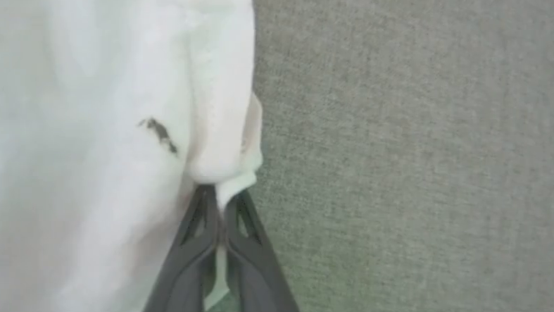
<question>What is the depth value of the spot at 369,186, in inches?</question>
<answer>About 4.5 in.</answer>
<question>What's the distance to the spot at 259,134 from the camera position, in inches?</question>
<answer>About 4.0 in.</answer>
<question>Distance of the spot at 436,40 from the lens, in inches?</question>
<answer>About 5.2 in.</answer>
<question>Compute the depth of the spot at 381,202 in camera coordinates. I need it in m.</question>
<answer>About 0.115 m.</answer>
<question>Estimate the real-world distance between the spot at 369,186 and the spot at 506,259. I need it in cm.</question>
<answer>About 6.1 cm.</answer>
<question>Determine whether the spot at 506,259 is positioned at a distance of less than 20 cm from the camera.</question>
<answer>Yes.</answer>
